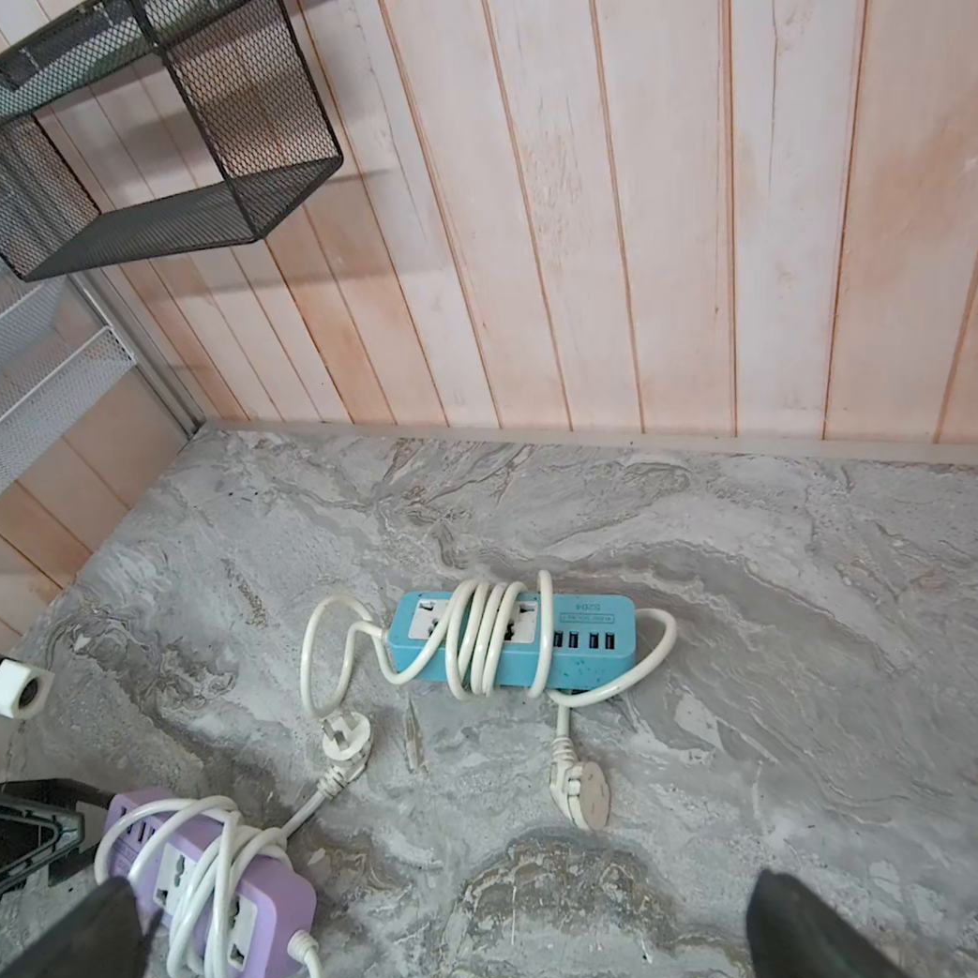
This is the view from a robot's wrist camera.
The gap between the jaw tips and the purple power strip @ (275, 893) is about 11.8 inches.
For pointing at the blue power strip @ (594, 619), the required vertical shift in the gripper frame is down.
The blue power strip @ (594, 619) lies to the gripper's right.
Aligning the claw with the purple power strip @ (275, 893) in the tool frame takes 4.0 inches left and 8.9 inches down.
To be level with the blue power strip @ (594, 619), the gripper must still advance 11.2 inches.
